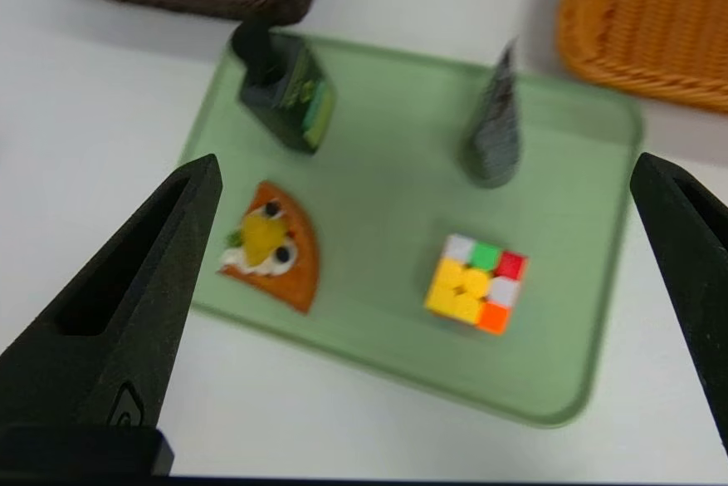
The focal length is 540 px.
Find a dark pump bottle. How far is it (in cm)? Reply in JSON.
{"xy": [286, 92], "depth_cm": 38.7}
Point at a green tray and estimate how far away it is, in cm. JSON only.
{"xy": [386, 193], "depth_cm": 45.7}
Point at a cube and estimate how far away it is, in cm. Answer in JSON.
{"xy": [478, 277], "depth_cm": 37.0}
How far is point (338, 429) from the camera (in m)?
0.412
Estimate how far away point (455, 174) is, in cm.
45.1
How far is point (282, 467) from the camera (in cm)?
41.1
